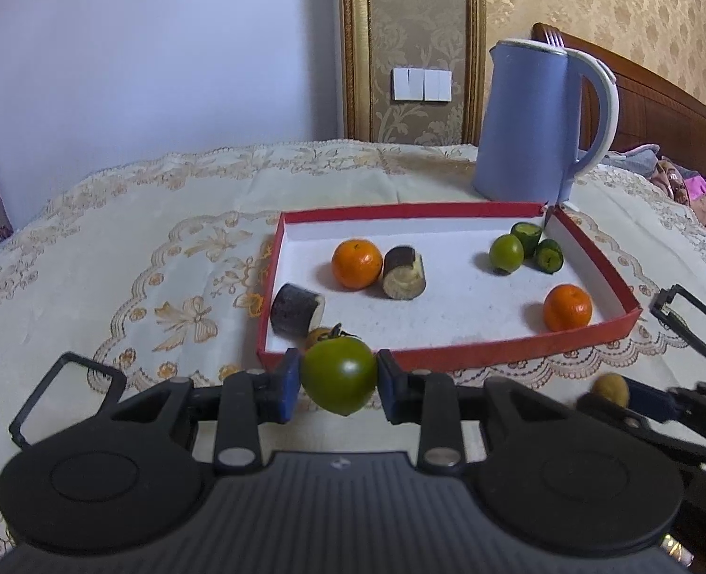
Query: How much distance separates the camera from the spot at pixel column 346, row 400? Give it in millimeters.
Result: The camera is 136 millimeters from the spot at pixel column 346, row 400.
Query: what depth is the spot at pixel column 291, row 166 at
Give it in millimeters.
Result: 546 millimeters.
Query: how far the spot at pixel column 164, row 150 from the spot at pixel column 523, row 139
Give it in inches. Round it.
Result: approx 36 inches
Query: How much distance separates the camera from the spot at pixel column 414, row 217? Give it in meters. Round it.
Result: The depth is 0.37 meters.
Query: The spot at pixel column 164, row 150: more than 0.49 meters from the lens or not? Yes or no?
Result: yes
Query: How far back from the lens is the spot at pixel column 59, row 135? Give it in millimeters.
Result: The spot at pixel column 59, row 135 sits about 711 millimeters away.
